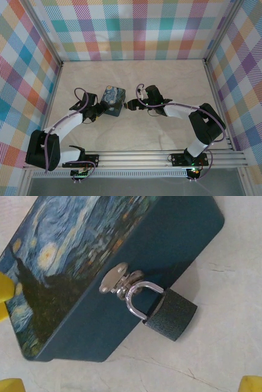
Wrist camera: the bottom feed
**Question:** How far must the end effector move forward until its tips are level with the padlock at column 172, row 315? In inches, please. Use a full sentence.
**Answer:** The remaining forward travel before the fingers are even with the padlock at column 172, row 315 is 3 inches.

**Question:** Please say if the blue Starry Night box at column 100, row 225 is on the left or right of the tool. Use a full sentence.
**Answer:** Relative to the end effector, the blue Starry Night box at column 100, row 225 falls on the left.

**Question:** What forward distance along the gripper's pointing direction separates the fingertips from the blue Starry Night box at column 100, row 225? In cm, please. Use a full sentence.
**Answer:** The forward distance from the fingertips along the approach axis to the blue Starry Night box at column 100, row 225 is 9 centimetres.

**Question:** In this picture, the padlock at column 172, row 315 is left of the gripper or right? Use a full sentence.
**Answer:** Compared with the jaws, the padlock at column 172, row 315 is off to the right.

